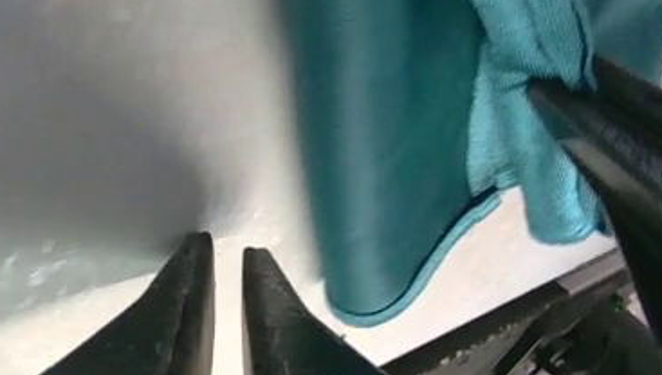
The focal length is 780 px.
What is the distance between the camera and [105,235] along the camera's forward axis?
0.127 meters

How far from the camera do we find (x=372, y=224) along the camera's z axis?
6.80 inches

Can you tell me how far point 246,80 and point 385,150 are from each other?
0.131 ft

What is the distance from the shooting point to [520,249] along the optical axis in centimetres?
34.8

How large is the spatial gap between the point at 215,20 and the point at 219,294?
0.080m

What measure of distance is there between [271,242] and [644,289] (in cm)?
7.5

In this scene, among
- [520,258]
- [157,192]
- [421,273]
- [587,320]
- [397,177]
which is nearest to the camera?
[157,192]

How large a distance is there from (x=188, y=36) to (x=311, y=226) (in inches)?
3.17

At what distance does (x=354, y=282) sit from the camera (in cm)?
18.9

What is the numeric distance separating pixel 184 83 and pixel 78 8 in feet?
0.086

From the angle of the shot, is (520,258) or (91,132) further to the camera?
(520,258)

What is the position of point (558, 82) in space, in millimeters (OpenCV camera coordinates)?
(42, -20, 152)

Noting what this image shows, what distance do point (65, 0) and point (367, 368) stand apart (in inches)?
2.18

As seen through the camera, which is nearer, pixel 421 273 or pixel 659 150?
pixel 659 150

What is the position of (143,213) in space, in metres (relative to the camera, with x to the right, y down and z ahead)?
(-0.032, 0.005, 0.131)

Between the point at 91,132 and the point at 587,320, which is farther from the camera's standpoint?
the point at 587,320

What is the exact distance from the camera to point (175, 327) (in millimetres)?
98

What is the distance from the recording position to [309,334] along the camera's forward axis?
0.099 m

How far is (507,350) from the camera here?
1.585ft

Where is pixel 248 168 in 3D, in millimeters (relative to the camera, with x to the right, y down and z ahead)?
(-16, -4, 144)

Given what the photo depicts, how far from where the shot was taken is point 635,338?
53.7 cm

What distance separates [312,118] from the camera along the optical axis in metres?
0.139

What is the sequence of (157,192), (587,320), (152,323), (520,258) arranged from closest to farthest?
(152,323)
(157,192)
(520,258)
(587,320)
